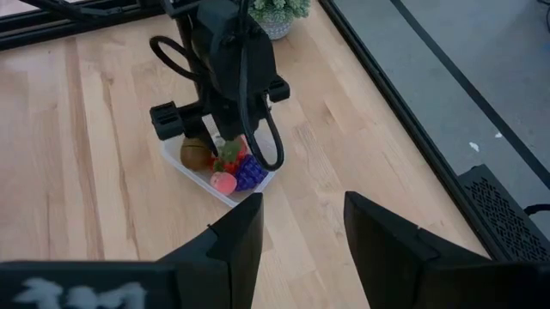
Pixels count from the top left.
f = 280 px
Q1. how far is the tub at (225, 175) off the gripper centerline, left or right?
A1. 8.6 cm left.

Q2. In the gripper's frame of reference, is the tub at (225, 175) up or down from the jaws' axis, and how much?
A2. 11.6 cm down.

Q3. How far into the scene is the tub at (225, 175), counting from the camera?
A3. Approx. 41.2 cm.

